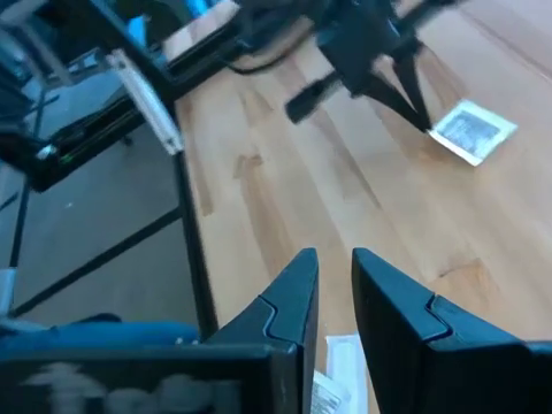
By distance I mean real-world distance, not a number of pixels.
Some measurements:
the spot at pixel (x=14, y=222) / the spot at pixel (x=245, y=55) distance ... 249.0 cm
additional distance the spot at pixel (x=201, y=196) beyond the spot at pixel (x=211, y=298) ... 7.7 cm
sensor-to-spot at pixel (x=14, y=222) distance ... 244.9 cm
